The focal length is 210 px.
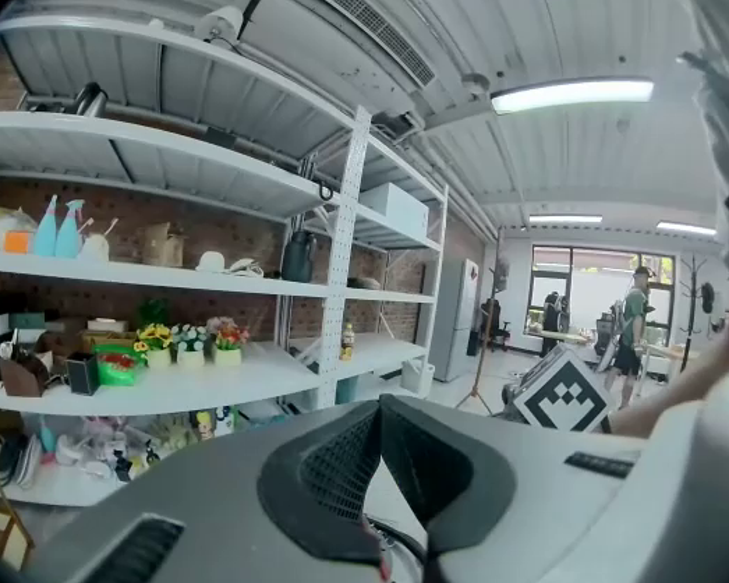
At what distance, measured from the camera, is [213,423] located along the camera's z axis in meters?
0.785

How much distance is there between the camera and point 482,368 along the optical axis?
2943 mm

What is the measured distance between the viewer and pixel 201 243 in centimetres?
107.6

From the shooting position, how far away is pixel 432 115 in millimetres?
1764

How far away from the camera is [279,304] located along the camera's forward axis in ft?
4.514

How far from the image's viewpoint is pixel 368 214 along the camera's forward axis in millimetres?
1072

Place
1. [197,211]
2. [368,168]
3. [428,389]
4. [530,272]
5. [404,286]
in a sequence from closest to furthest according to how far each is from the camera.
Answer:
1. [197,211]
2. [368,168]
3. [428,389]
4. [404,286]
5. [530,272]

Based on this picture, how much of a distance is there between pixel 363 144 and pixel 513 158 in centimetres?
245.0

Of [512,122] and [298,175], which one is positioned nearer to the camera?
[298,175]

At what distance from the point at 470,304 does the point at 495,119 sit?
215.4 centimetres

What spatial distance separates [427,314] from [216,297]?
91.00 inches

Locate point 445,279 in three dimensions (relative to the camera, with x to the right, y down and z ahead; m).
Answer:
(0.966, -0.146, 2.422)

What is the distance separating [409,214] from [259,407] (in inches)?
64.93

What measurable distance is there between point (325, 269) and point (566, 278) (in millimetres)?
5625

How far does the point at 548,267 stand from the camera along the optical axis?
13.705 feet

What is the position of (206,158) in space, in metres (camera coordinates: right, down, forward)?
(-0.519, -0.438, 0.547)

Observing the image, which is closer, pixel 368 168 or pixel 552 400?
pixel 552 400

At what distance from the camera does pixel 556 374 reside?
0.125 m

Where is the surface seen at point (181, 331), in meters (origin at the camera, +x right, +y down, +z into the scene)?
(-0.796, 0.165, 0.759)

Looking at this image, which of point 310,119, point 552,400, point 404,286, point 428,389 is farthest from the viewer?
point 404,286

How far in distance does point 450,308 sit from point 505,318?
3.306m

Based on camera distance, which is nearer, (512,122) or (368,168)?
(368,168)

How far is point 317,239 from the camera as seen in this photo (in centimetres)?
162.6
